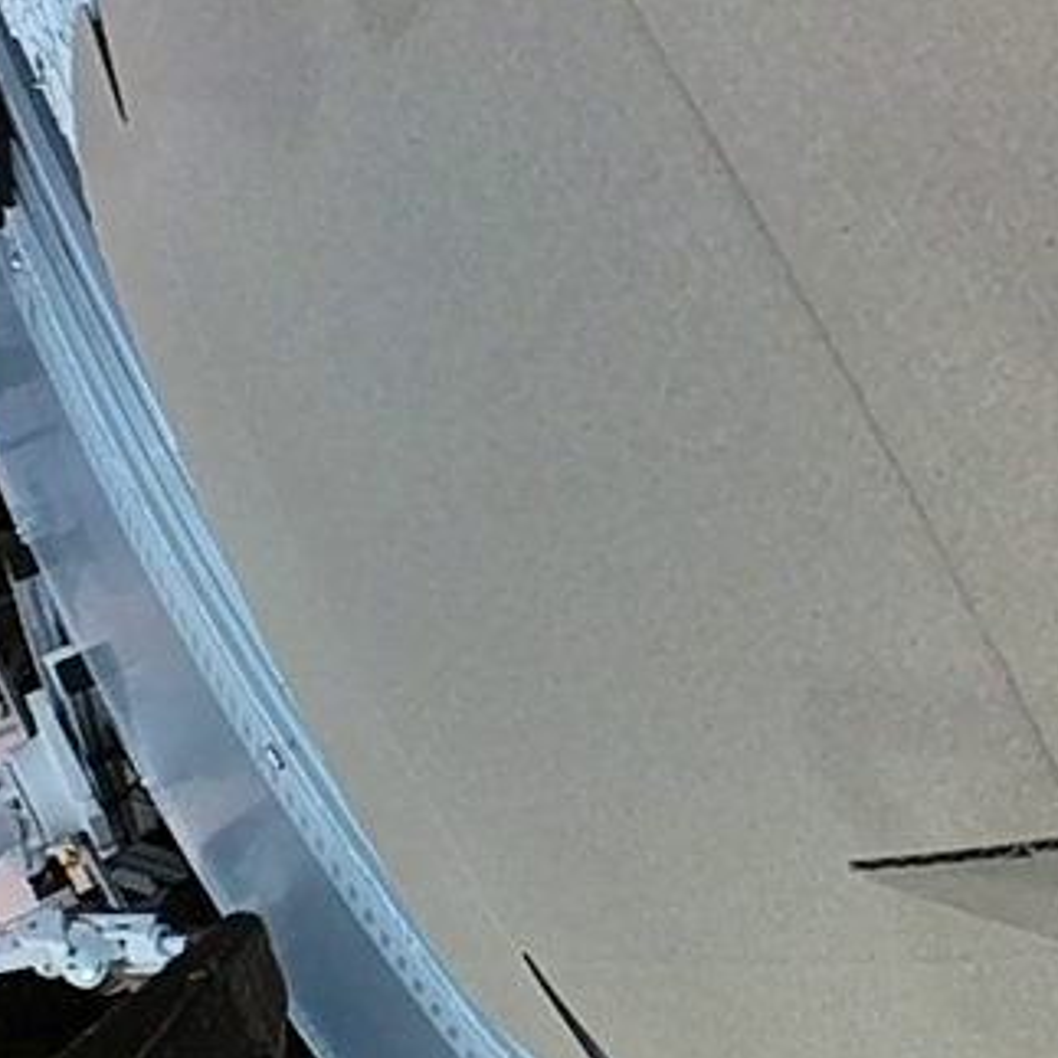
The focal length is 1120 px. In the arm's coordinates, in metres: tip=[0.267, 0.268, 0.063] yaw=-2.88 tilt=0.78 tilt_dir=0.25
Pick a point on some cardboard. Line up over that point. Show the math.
Cardboard: pixel (882, 211)
Where the gripper would land: (1023, 700)
Gap right in the picture ≈ -0.025 m
Gap up in the picture ≈ 0.056 m
Picture right, in the arm's axes = (cos(yaw), sin(yaw)) = (cos(-2.88), sin(-2.88)) = (-0.966, -0.259)
Picture up, in the arm's axes = (-sin(yaw), cos(yaw)) = (0.259, -0.966)
Move = gap right × picture right + gap up × picture up = -0.025 × (-0.966, -0.259) + 0.056 × (0.259, -0.966) = (0.039, -0.048) m
Goal = tip + move = (0.267, 0.268) + (0.039, -0.048) = (0.306, 0.220) m
Distance to move = √(0.039² + (-0.048)²) = 0.062 m
Lined up already (within 0.02 m)? 0.062 ≥ 0.02, so no
